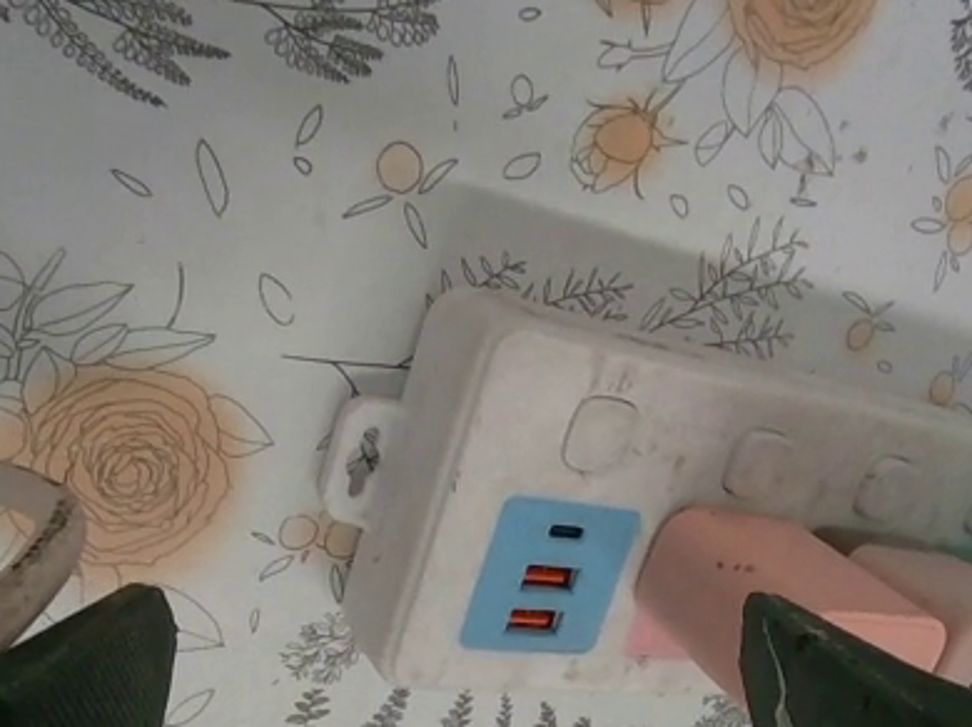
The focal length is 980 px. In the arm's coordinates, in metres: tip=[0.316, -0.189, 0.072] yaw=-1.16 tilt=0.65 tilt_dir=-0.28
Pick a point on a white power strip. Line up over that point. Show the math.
White power strip: at (504, 424)
Going straight down, the gripper lands at: (328, 479)
Error right in the picture ≈ 0.025 m
Error up in the picture ≈ 0.017 m
Picture right, in the arm's axes = (cos(yaw), sin(yaw)) = (cos(-1.16), sin(-1.16)) = (0.399, -0.917)
Picture up, in the arm's axes = (-sin(yaw), cos(yaw)) = (0.917, 0.399)
Move = error right × picture right + error up × picture up = 0.025 × (0.399, -0.917) + 0.017 × (0.917, 0.399) = (0.026, -0.016) m
Target = tip + move = (0.316, -0.189) + (0.026, -0.016) = (0.342, -0.205) m
Distance to move = √(0.026² + (-0.016)²) = 0.031 m
Lined up before moving (within 0.02 m)? 0.031 ≥ 0.02, so no
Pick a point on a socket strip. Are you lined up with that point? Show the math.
Socket strip: at (454, 424)
Going straight down, the gripper lands at: (328, 479)
Error right in the picture ≈ 0.015 m
Error up in the picture ≈ 0.017 m
Picture right, in the arm's axes = (cos(yaw), sin(yaw)) = (cos(-1.16), sin(-1.16)) = (0.399, -0.917)
Picture up, in the arm's axes = (-sin(yaw), cos(yaw)) = (0.917, 0.399)
Move = error right × picture right + error up × picture up = 0.015 × (0.399, -0.917) + 0.017 × (0.917, 0.399) = (0.022, -0.007) m
Target = tip + move = (0.316, -0.189) + (0.022, -0.007) = (0.338, -0.196) m
Distance to move = √(0.022² + (-0.007)²) = 0.023 m
Lined up (within 0.02 m)? 0.023 ≥ 0.02, so no
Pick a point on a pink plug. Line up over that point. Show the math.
Pink plug: at (714, 558)
Going straight down, the gripper lands at: (328, 479)
Error right in the picture ≈ 0.062 m
Error up in the picture ≈ -0.011 m
Picture right, in the arm's axes = (cos(yaw), sin(yaw)) = (cos(-1.16), sin(-1.16)) = (0.399, -0.917)
Picture up, in the arm's axes = (-sin(yaw), cos(yaw)) = (0.917, 0.399)
Move = error right × picture right + error up × picture up = 0.062 × (0.399, -0.917) + (-0.011) × (0.917, 0.399) = (0.015, -0.061) m
Target = tip + move = (0.316, -0.189) + (0.015, -0.061) = (0.331, -0.250) m
Distance to move = √(0.015² + (-0.061)²) = 0.063 m
Lined up before moving (within 0.02 m)? 0.063 ≥ 0.02, so no
